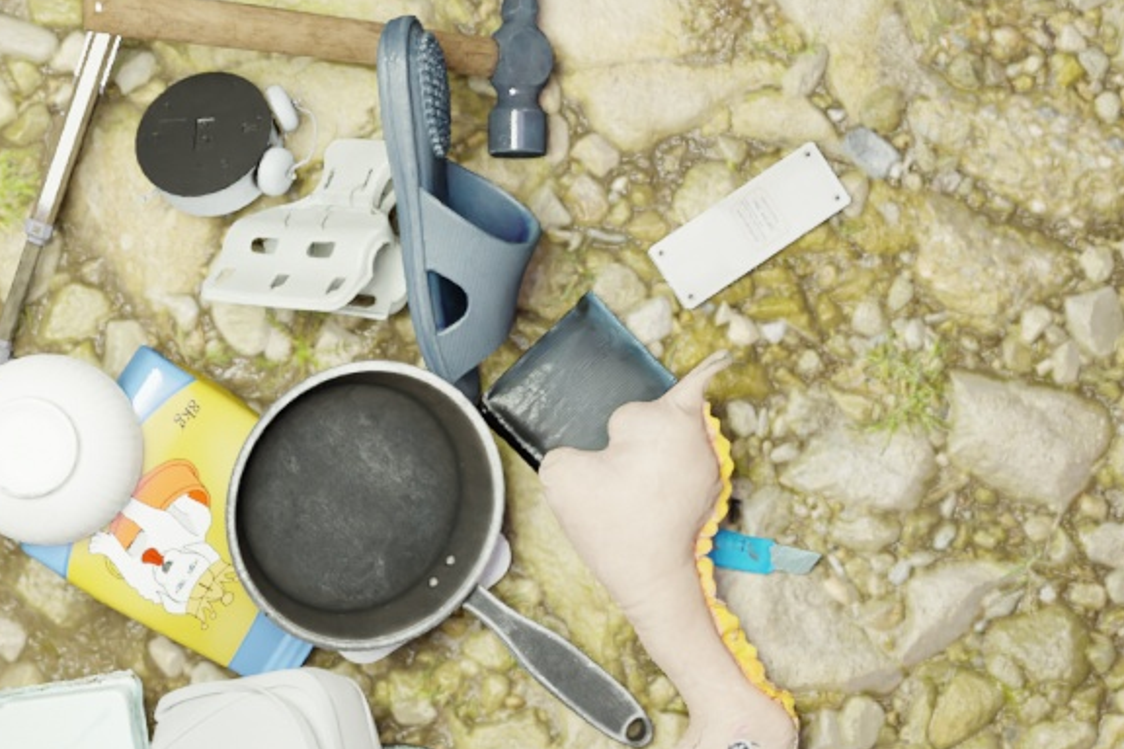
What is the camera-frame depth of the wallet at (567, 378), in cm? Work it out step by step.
Opposite edges: (514, 449), (634, 334)
Actual size across the view ≈ 11.3 cm
Size in pixels = √((634 − 514)² + (449 − 334)²) = 166 px
Focal length ≈ 1790 px
Distance from the camera = focal length × actual size ÷ size in pixels = 1790 × 11.3 ÷ 166 = 121.8 cm
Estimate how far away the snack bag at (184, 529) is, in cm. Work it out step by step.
Opposite edges: (29, 545), (258, 673)
Actual size across the view ≈ 17.3 cm
Size in pixels = √((258 − 29)² + (673 − 545)²) = 262 px
Distance from the camera = focal length × actual size ÷ size in pixels = 1790 × 17.3 ÷ 262 = 118.2 cm
